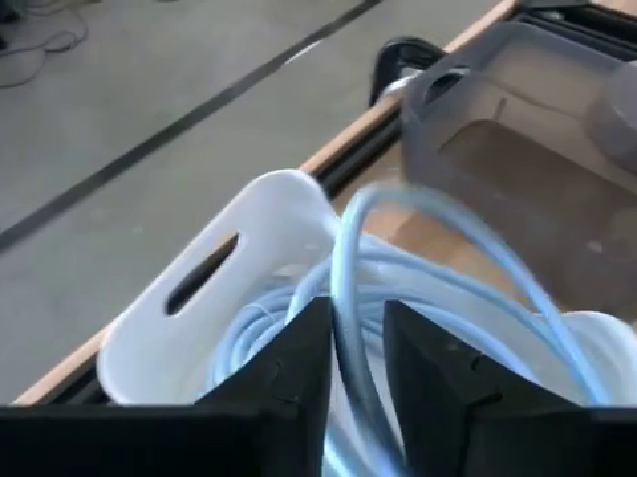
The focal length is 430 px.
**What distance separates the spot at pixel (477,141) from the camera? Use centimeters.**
36.0 centimeters.

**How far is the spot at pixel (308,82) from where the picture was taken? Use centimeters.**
181.1 centimeters.

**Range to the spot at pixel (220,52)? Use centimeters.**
196.2 centimeters.

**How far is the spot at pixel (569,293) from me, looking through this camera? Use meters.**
0.266 meters.

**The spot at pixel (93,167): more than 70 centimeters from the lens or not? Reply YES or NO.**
YES.

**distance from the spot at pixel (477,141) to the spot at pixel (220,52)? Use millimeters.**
1868 millimeters.

